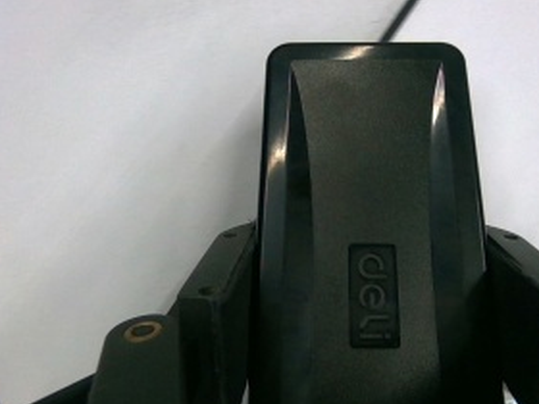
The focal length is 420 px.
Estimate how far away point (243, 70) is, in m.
0.143
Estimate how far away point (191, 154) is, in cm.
13.4
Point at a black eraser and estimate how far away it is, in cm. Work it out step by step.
Position in the image: (368, 249)
Edge pixels: (260, 251), (484, 251)
Apparent size = 484 - 260 = 224 px
True size ~ 4.3 cm
Distance = focal length * true size / apparent size = 420 * 4.3 / 224 = 8.1 cm
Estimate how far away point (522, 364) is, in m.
0.070
